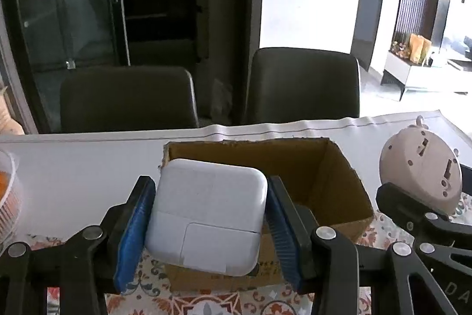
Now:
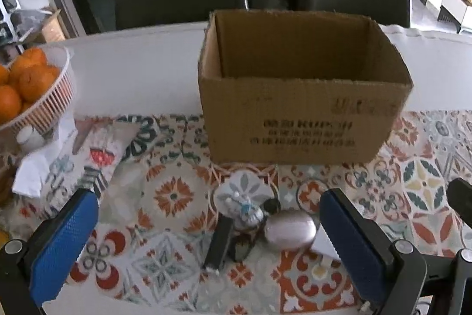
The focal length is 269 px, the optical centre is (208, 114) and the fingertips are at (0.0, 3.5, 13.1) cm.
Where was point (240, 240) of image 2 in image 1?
out of view
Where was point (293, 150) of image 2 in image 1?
[253, 278]
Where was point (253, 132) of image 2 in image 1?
[214, 270]
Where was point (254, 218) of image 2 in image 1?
out of view
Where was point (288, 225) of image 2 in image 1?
out of view
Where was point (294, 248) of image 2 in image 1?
out of view
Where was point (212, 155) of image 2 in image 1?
[172, 287]
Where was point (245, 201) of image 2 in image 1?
out of view
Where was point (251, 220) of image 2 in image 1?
out of view
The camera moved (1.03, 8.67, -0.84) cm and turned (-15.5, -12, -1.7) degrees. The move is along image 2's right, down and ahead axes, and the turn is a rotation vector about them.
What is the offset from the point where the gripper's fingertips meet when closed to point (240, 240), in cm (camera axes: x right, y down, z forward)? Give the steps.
Match in image 1: out of view, so can't triangulate
Depth ≈ 29.3 cm
Right of the camera ≈ 3.8 cm
Down from the camera ≈ 14.9 cm
From the fingertips = (right, down, depth) − fingertips = (3.8, 14.9, 29.3) − (0.0, 3.5, 13.1) = (3.8, 11.4, 16.2) cm
Between the fingers? no
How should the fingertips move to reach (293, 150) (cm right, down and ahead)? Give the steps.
Match in image 1: (253, 278)
Lens distortion: too large to triangulate
Depth ≈ 32.5 cm
Right of the camera ≈ 10.7 cm
Down from the camera ≈ 4.5 cm
From the fingertips = (right, down, depth) − fingertips = (10.7, 4.5, 32.5) − (0.0, 3.5, 13.1) = (10.7, 1.0, 19.4) cm
Between the fingers? no
